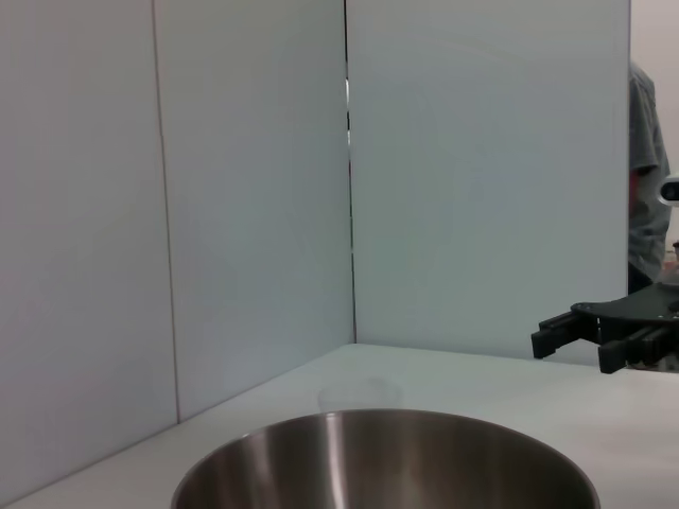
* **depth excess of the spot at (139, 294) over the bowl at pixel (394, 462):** 218 millimetres
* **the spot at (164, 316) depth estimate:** 685 millimetres
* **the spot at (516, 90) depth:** 892 millimetres
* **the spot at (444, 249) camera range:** 968 millimetres
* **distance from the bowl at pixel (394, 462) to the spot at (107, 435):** 315 millimetres
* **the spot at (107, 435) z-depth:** 620 millimetres
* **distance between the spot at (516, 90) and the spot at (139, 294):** 571 millimetres
